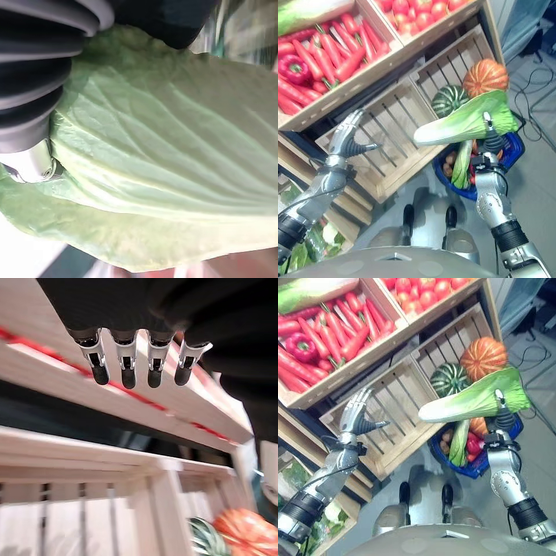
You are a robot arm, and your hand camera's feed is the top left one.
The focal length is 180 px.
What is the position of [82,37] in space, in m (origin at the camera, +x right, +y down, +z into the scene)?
(-0.019, -0.034, 0.062)

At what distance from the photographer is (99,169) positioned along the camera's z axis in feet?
0.303

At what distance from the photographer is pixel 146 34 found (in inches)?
3.93

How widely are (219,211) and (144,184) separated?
4.1cm

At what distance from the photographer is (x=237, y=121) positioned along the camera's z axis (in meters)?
0.093

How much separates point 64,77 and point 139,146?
0.148 ft

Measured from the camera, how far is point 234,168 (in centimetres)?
9.8

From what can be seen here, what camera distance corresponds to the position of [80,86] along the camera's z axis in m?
0.087

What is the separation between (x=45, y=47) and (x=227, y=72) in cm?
8.5

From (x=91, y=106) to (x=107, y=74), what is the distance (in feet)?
0.056

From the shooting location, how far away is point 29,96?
56mm

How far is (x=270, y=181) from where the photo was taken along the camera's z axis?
9.9cm

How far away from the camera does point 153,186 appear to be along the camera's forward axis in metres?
0.097

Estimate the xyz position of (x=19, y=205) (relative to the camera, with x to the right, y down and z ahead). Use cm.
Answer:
(-7.6, 4.3, 10.8)

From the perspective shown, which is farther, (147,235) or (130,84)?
(147,235)

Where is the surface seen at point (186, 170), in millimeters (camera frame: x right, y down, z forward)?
(24, 16, 96)

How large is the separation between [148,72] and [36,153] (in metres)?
0.066

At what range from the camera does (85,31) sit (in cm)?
5.9

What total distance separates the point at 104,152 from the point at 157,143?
27 millimetres

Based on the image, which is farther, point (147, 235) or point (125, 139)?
point (147, 235)
